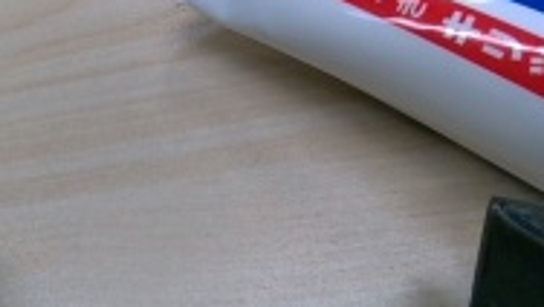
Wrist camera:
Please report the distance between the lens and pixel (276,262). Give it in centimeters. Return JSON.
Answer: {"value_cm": 11.0}
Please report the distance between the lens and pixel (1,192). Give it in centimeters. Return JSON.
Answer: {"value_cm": 10.7}
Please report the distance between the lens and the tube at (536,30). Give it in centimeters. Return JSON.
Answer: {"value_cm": 10.5}
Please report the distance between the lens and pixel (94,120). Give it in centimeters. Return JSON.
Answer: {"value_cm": 11.9}
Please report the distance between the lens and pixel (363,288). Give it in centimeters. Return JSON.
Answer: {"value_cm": 11.0}
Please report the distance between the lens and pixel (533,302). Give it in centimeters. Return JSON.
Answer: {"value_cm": 8.3}
